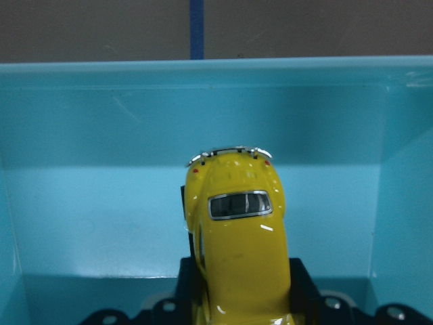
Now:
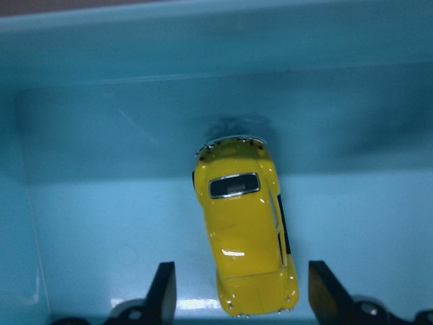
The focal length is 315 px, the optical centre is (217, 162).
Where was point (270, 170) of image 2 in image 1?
moved
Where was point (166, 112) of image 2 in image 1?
[120, 114]
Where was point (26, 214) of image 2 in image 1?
[1, 191]
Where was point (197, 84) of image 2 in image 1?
[144, 94]
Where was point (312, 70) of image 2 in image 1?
[233, 89]
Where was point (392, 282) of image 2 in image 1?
[290, 251]
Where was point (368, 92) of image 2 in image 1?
[274, 108]
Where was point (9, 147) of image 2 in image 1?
out of view
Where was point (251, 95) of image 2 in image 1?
[186, 104]
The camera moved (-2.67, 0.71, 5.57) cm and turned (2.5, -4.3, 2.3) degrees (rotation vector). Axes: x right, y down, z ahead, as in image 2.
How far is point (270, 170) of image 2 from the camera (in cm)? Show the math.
Match in image 1: it moved, so can't triangulate
Estimated depth ~ 16.5 cm
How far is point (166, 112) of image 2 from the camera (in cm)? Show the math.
Match in image 1: (120, 114)
Lens distortion: small
Corrected for the turn = (120, 114) rotated by (-2.5, 4.3, -2.3) degrees = (144, 132)
Shift in x = 144 - 166 = -22 px
Pixels from centre = 144 - 217 = -73 px
Depth = (focal length * move right - pixels from centre * move ahead) / shift = (315 * (-2.67) - (-73) * 5.57) / (-22) = (-841.05 - (-406.61)) / (-22) = -434.44 / (-22) = 19.7 cm
